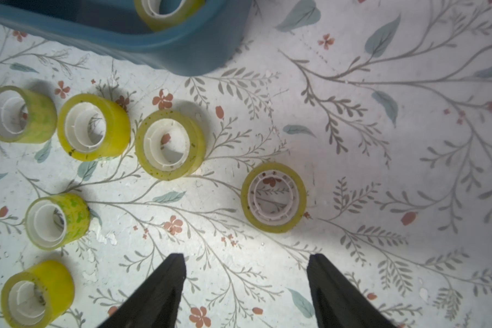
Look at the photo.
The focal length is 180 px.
If someone blew on the yellow roll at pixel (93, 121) from the side facing away from the middle of the photo, which way would it drift in the image, right or left?
right
To measure how far the yellow roll is from the gripper, holding the tape's zero end at the gripper, which way would the tape run as seen from the camera, left or right?
left
